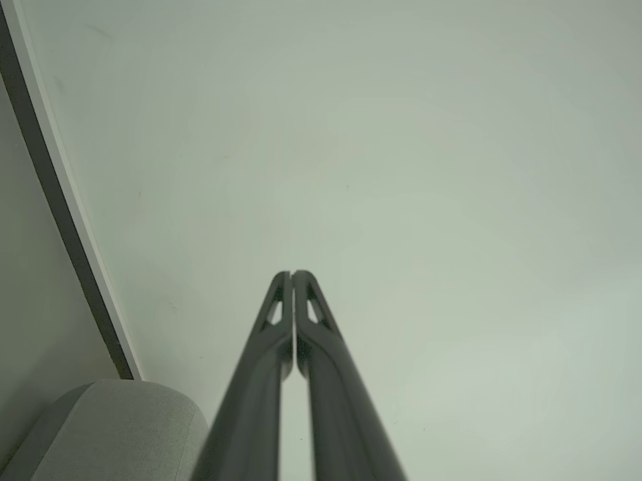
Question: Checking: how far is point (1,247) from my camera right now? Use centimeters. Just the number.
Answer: 50

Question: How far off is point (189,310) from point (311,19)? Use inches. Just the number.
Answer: 26

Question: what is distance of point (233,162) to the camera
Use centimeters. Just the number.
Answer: 62

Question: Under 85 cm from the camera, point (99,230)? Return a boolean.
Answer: true

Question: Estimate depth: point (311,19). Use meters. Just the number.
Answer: 0.52

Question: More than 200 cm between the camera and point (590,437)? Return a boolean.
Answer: false

